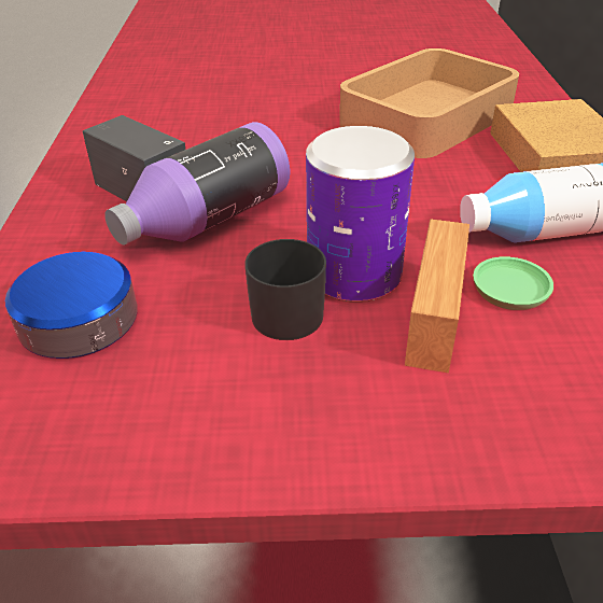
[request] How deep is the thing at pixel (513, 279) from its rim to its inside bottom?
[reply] 0.3 in
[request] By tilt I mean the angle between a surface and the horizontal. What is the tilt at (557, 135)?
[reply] 0 degrees
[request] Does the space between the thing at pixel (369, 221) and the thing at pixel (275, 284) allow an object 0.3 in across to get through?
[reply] No
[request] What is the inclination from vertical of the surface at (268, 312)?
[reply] 2 degrees
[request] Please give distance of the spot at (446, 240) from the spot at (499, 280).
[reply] 2.7 in
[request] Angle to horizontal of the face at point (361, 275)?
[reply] 90 degrees
